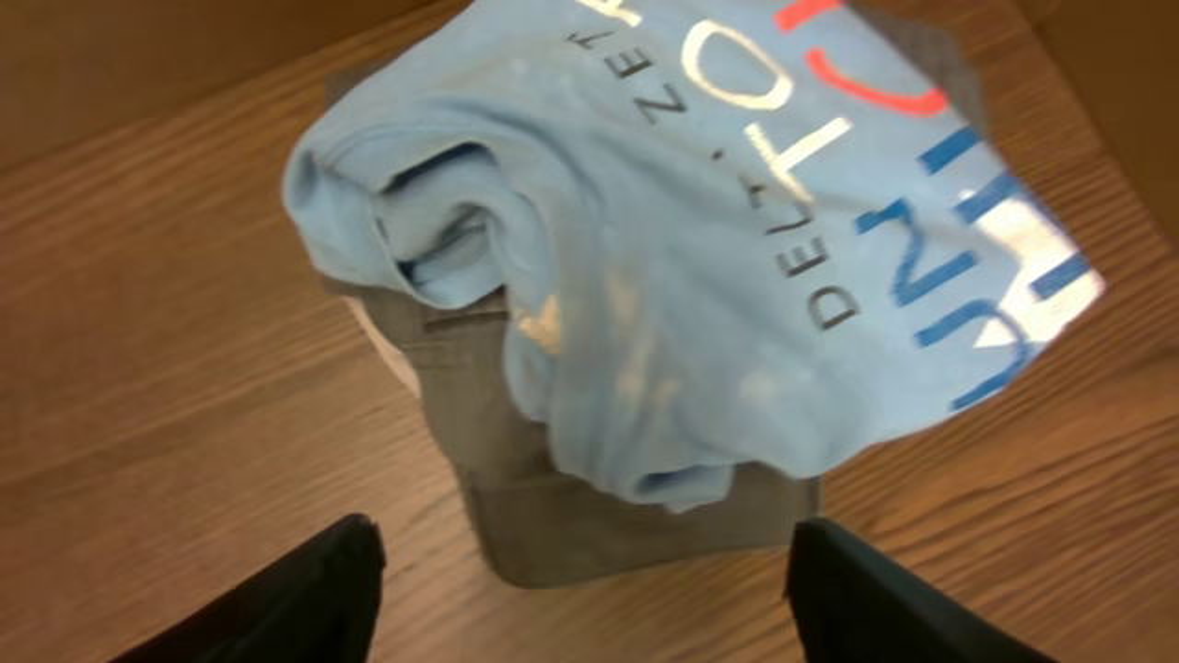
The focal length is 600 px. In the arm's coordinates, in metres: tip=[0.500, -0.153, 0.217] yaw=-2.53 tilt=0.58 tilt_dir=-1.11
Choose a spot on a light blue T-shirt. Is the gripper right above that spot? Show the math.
Light blue T-shirt: pixel (793, 273)
Going straight down, the gripper lands at: (552, 474)
Error right in the image ≈ 0.073 m
Error up in the image ≈ 0.066 m
Image right, in the arm's axes = (cos(yaw), sin(yaw)) = (cos(-2.53), sin(-2.53)) = (-0.819, -0.574)
Image up, in the arm's axes = (-sin(yaw), cos(yaw)) = (0.574, -0.819)
Move = error right · image right + error up · image up = 0.073 · (-0.819, -0.574) + 0.066 · (0.574, -0.819) = (-0.022, -0.096) m
Target = tip + move = (0.500, -0.153) + (-0.022, -0.096) = (0.478, -0.249) m
Distance to move = √((-0.022)² + (-0.096)²) = 0.098 m
Lined up (within 0.02 m)? 0.098 ≥ 0.02, so no
